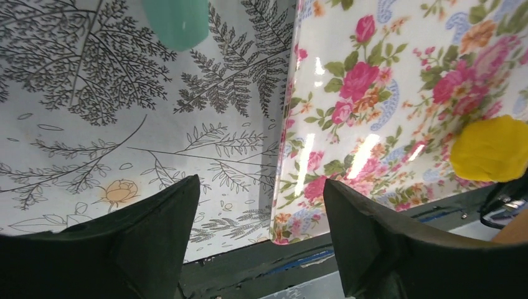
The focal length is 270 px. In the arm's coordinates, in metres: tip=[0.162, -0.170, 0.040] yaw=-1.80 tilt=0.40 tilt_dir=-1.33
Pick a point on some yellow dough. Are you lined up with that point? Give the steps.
Yellow dough: pixel (488, 159)
Going straight down, the gripper lands at: (244, 152)
Offset right in the image ≈ 0.186 m
Offset up in the image ≈ -0.027 m
Image right, in the arm's axes = (cos(yaw), sin(yaw)) = (cos(-1.80), sin(-1.80)) = (-0.227, -0.974)
Image up, in the arm's axes = (-sin(yaw), cos(yaw)) = (0.974, -0.227)
Move = offset right × image right + offset up × image up = 0.186 × (-0.227, -0.974) + (-0.027) × (0.974, -0.227) = (-0.069, -0.175) m
Goal = tip + move = (0.162, -0.170) + (-0.069, -0.175) = (0.093, -0.345) m
Length of the move = √((-0.069)² + (-0.175)²) = 0.188 m
Lined up (within 0.02 m)? 0.188 ≥ 0.02, so no
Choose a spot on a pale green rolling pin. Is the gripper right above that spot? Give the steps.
Pale green rolling pin: pixel (177, 17)
Going straight down, the gripper lands at: (244, 152)
Offset right in the image ≈ -0.027 m
Offset up in the image ≈ 0.087 m
Image right, in the arm's axes = (cos(yaw), sin(yaw)) = (cos(-1.80), sin(-1.80)) = (-0.227, -0.974)
Image up, in the arm's axes = (-sin(yaw), cos(yaw)) = (0.974, -0.227)
Move = offset right × image right + offset up × image up = -0.027 × (-0.227, -0.974) + 0.087 × (0.974, -0.227) = (0.091, 0.007) m
Goal = tip + move = (0.162, -0.170) + (0.091, 0.007) = (0.253, -0.163) m
Length of the move = √(0.091² + 0.007²) = 0.091 m
Lined up (within 0.02 m)? 0.091 ≥ 0.02, so no
